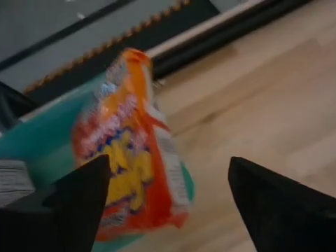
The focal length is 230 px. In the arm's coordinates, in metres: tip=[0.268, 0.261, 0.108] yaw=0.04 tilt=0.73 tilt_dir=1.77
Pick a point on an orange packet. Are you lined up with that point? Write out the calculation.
Orange packet: at (126, 146)
Spot straight below the gripper: (174, 170)
Error right in the image ~ -0.027 m
Error up in the image ~ 0.015 m
Image right, in the arm's axes = (cos(yaw), sin(yaw)) = (cos(0.04), sin(0.04)) = (0.999, 0.040)
Image up, in the arm's axes = (-sin(yaw), cos(yaw)) = (-0.040, 0.999)
Move = error right * image right + error up * image up = -0.027 * (0.999, 0.040) + 0.015 * (-0.040, 0.999) = (-0.028, 0.014) m
New position = tip + move = (0.268, 0.261) + (-0.028, 0.014) = (0.240, 0.275) m
Distance to move = sqrt((-0.028)**2 + 0.014**2) = 0.031 m
Lined up (within 0.02 m)? 0.031 >= 0.02, so no
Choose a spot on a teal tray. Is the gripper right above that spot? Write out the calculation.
Teal tray: at (49, 140)
Spot straight below the gripper: (174, 170)
Error right in the image ~ -0.115 m
Error up in the image ~ 0.044 m
Image right, in the arm's axes = (cos(yaw), sin(yaw)) = (cos(0.04), sin(0.04)) = (0.999, 0.040)
Image up, in the arm's axes = (-sin(yaw), cos(yaw)) = (-0.040, 0.999)
Move = error right * image right + error up * image up = -0.115 * (0.999, 0.040) + 0.044 * (-0.040, 0.999) = (-0.117, 0.039) m
New position = tip + move = (0.268, 0.261) + (-0.117, 0.039) = (0.151, 0.300) m
Distance to move = sqrt((-0.117)**2 + 0.039**2) = 0.123 m
Lined up (within 0.02 m)? 0.123 >= 0.02, so no
